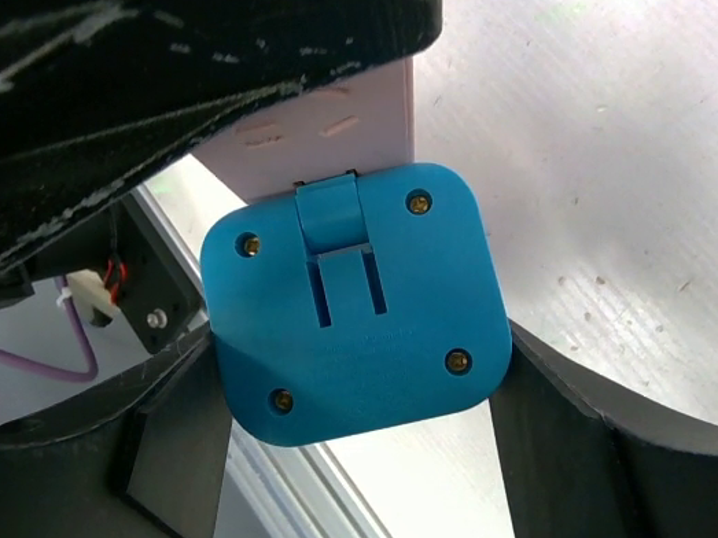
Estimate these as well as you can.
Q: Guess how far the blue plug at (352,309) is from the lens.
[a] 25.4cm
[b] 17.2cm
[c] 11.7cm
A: c
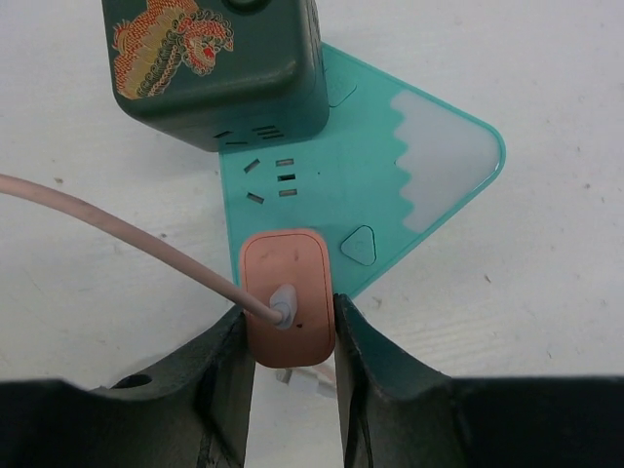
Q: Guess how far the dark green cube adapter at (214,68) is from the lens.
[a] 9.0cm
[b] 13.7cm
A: a
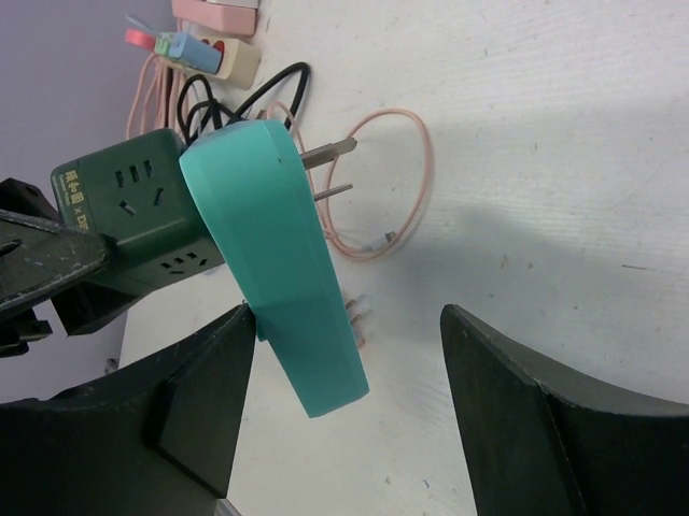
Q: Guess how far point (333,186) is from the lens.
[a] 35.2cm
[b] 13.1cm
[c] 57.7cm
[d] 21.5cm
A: a
